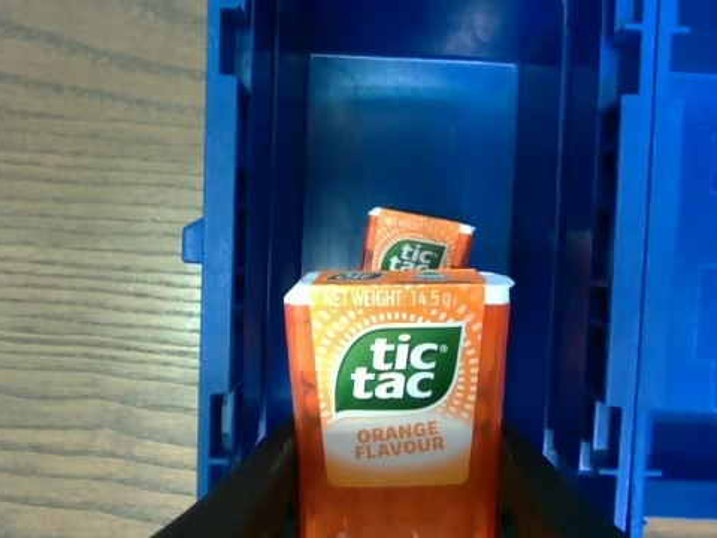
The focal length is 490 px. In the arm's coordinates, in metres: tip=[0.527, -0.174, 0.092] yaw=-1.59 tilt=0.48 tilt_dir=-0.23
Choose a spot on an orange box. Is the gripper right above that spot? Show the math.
Orange box: at (399, 396)
Spot straight below the gripper: (390, 449)
Error right in the image ≈ 0.001 m
Error up in the image ≈ 0.015 m
Image right, in the arm's axes = (cos(yaw), sin(yaw)) = (cos(-1.59), sin(-1.59)) = (-0.019, -1.000)
Image up, in the arm's axes = (-sin(yaw), cos(yaw)) = (1.000, -0.019)
Move = error right × image right + error up × image up = 0.001 × (-0.019, -1.000) + 0.015 × (1.000, -0.019) = (0.015, -0.001) m
New position = tip + move = (0.527, -0.174) + (0.015, -0.001) = (0.542, -0.175) m
Length of the move = √(0.015² + (-0.001)²) = 0.015 m
Lined up (within 0.02 m)? 0.015 < 0.02, so yes
